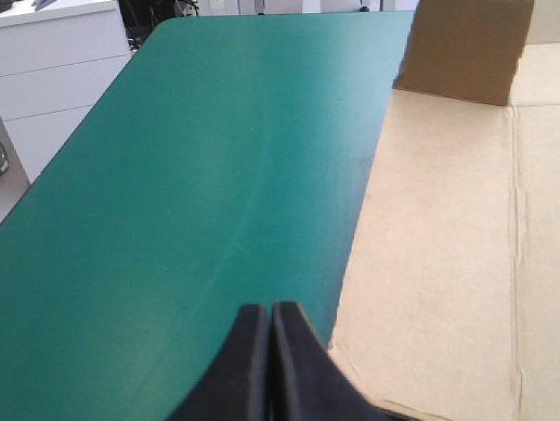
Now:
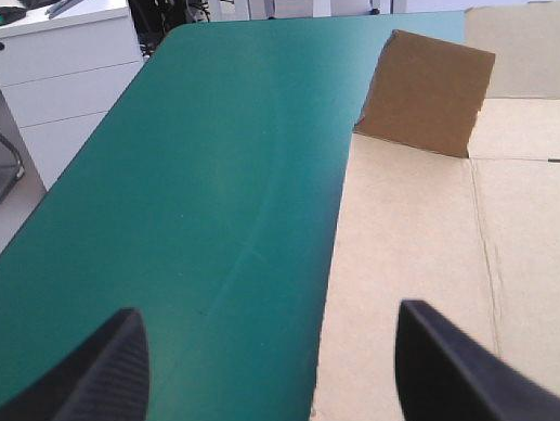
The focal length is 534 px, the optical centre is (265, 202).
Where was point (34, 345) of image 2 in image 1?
[14, 339]
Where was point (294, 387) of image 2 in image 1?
hidden
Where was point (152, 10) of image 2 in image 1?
[140, 3]
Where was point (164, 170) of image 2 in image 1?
[150, 164]
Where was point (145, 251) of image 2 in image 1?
[130, 245]
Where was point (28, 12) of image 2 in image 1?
[14, 3]
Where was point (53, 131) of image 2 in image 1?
[38, 125]
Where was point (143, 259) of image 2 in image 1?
[127, 254]
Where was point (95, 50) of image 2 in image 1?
[82, 43]
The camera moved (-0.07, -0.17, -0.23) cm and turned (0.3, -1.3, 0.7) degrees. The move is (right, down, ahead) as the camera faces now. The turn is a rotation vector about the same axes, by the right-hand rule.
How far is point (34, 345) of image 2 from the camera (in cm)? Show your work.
Same point in image 1: (14, 339)
Lens distortion: small
Corrected for the turn = (14, 339) rotated by (-0.3, 1.3, -0.7) degrees = (30, 344)
Shift in x = 30 - 34 = -4 px, too small to triangulate
Depth ≈ 33.9 cm
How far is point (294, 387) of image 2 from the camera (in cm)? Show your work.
Same point in image 1: hidden, so can't triangulate
Depth ≈ 29.6 cm
